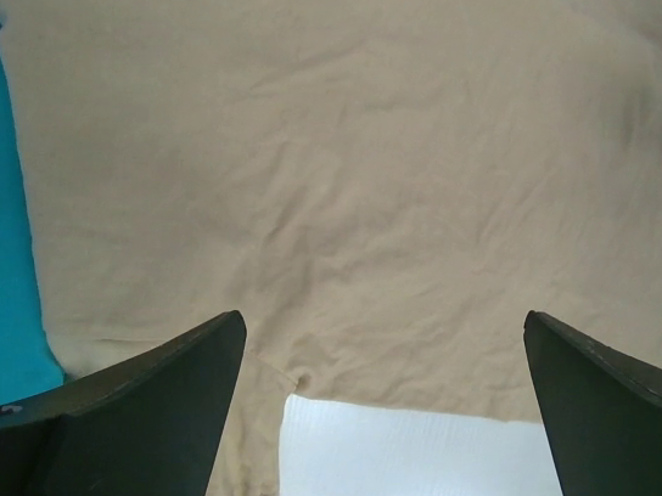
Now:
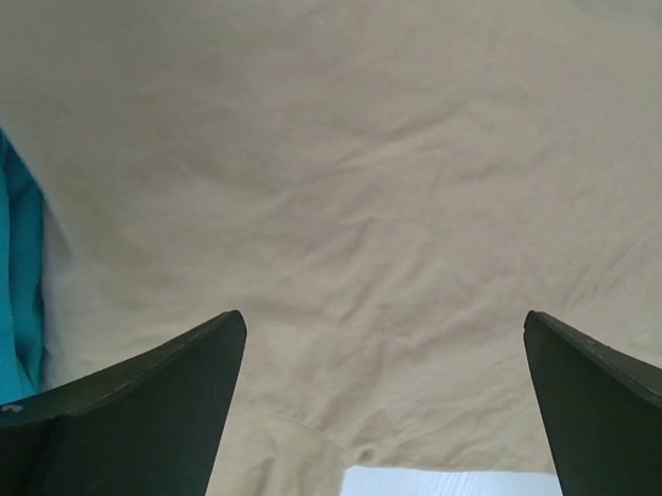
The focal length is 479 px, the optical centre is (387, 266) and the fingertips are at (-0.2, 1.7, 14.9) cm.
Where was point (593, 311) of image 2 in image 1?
[508, 244]
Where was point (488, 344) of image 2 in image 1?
[411, 270]
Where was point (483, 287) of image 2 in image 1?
[400, 214]
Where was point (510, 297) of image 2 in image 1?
[428, 225]
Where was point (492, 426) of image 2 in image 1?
[426, 362]
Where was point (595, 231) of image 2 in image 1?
[503, 167]
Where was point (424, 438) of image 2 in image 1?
[360, 370]
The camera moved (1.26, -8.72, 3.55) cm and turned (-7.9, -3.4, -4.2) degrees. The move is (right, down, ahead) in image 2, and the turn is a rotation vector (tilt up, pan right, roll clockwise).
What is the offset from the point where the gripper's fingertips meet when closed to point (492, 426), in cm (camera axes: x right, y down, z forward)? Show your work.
Match in image 1: (426, 362)
Lens distortion: small
With the camera's turn undone = (426, 362) rotated by (7.9, 3.4, 4.2) degrees = (449, 299)
Shift in y = 299 - 426 = -127 px
Pixels from centre = 299 - 266 = 33 px
Depth = (focal length * move down - pixels from centre * move ahead) / shift = (479 * (-8.72) - 33 * 3.55) / (-127) = (-4176.88 - 117.15) / (-127) = -4294.03 / (-127) = 33.8 cm
Right of the camera = (x - centre x) * depth / focal length = (492 - 387) * 33.8 / 479 = 7.4 cm
Down from the camera = (y - centre y) * depth / focal length = (426 - 266) * 33.8 / 479 = 11.3 cm
Offset = (right, down, depth) - fingertips = (7.4, 11.3, 33.8) - (-0.2, 1.7, 14.9) = (7.6, 9.6, 18.9) cm
Is that point where the fingertips would close? no
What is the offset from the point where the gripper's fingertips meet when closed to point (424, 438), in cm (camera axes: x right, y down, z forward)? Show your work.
Match in image 1: (360, 370)
Lens distortion: small
With the camera's turn undone = (360, 370) rotated by (7.9, 3.4, 4.2) degrees = (384, 301)
Shift in y = 301 - 438 = -137 px
Pixels from centre = 301 - 266 = 35 px
Depth = (focal length * move down - pixels from centre * move ahead) / shift = (479 * (-8.72) - 35 * 3.55) / (-137) = (-4176.88 - 124.25) / (-137) = -4301.13 / (-137) = 31.4 cm
Right of the camera = (x - centre x) * depth / focal length = (424 - 387) * 31.4 / 479 = 2.4 cm
Down from the camera = (y - centre y) * depth / focal length = (438 - 266) * 31.4 / 479 = 11.3 cm
Offset = (right, down, depth) - fingertips = (2.4, 11.3, 31.4) - (-0.2, 1.7, 14.9) = (2.6, 9.6, 16.5) cm
Is that point where the fingertips would close? no
